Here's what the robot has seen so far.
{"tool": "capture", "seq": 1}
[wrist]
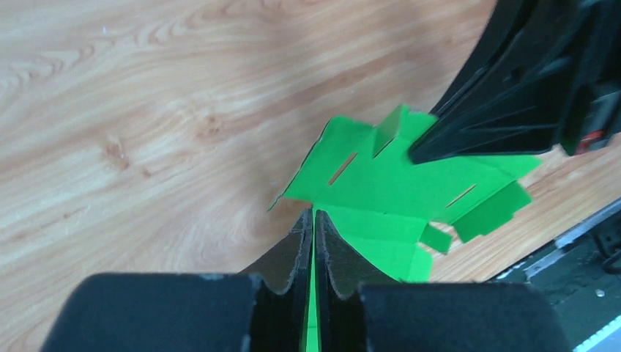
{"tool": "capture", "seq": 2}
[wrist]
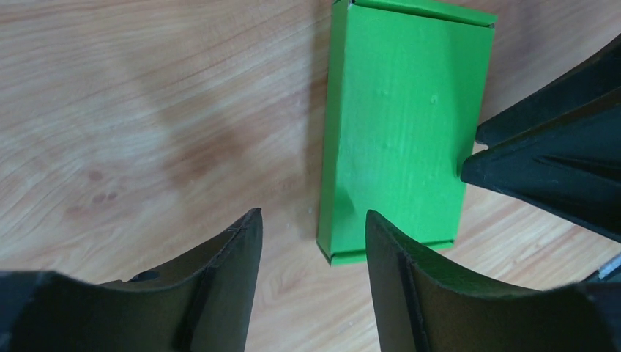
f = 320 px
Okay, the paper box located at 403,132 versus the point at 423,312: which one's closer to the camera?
point at 423,312
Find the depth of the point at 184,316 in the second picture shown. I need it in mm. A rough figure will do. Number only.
61
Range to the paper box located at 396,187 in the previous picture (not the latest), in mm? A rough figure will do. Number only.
239
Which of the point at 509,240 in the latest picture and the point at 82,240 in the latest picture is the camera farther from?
point at 509,240 in the latest picture
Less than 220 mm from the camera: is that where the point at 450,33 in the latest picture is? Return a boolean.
true
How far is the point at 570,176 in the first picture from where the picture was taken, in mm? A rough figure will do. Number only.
378
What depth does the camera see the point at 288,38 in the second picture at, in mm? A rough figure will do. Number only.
151
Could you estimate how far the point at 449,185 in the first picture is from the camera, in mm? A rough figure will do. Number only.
248
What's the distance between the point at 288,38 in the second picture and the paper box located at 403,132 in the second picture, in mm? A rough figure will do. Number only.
72
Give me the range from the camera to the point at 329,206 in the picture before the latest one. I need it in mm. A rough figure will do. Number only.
245
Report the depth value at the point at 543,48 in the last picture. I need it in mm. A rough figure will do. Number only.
202
